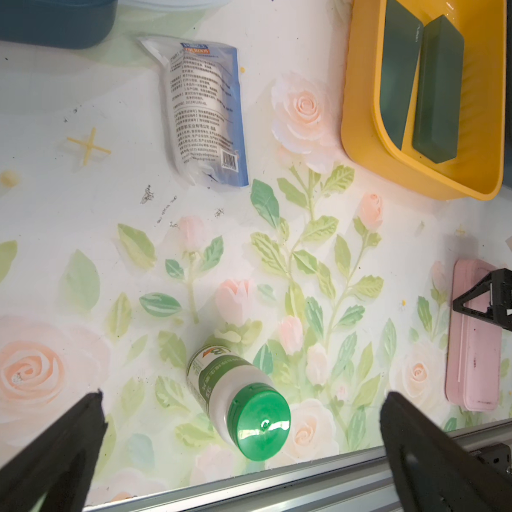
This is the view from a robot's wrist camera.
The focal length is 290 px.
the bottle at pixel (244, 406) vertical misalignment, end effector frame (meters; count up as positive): -0.07
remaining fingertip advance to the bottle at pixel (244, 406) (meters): 0.06
